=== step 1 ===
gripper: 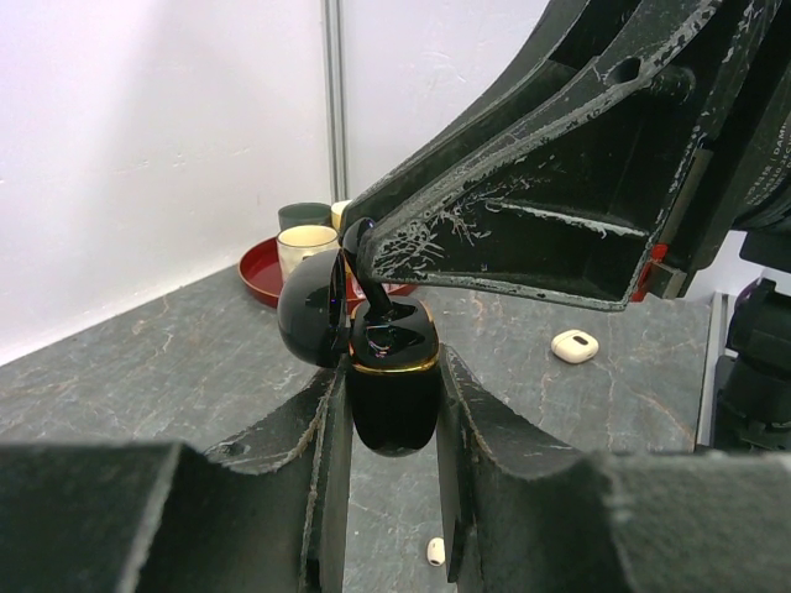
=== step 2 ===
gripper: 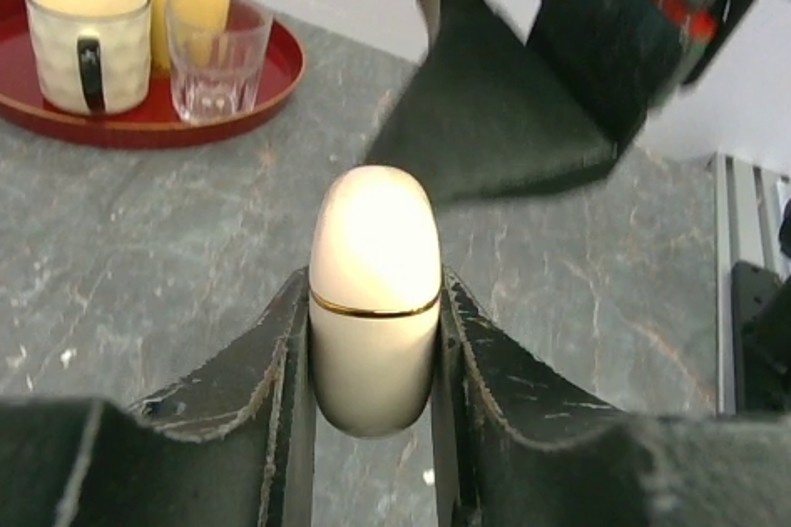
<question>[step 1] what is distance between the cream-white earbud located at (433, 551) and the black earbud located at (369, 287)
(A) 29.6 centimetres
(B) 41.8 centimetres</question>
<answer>A</answer>
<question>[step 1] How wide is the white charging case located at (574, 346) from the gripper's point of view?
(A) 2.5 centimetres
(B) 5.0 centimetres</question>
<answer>B</answer>
